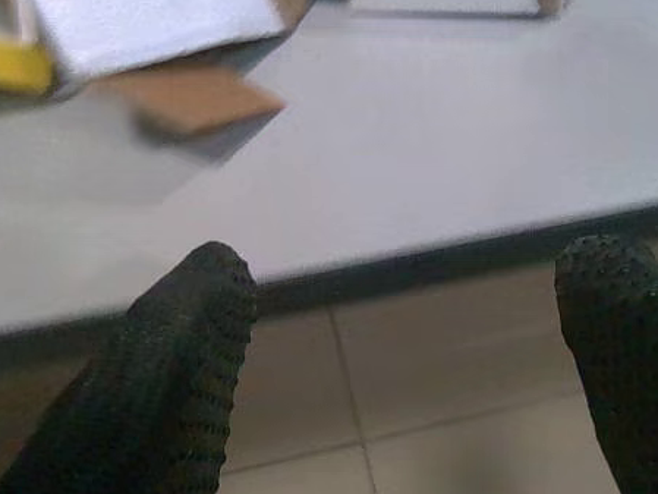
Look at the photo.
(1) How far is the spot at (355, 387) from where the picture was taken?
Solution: ~85.9cm.
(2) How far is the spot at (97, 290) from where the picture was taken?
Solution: ~13.3cm.
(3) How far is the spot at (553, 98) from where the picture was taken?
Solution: ~15.7cm.
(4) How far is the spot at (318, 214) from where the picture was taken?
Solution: ~14.0cm.
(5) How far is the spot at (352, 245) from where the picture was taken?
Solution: ~13.4cm.
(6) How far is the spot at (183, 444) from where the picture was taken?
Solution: ~7.0cm.
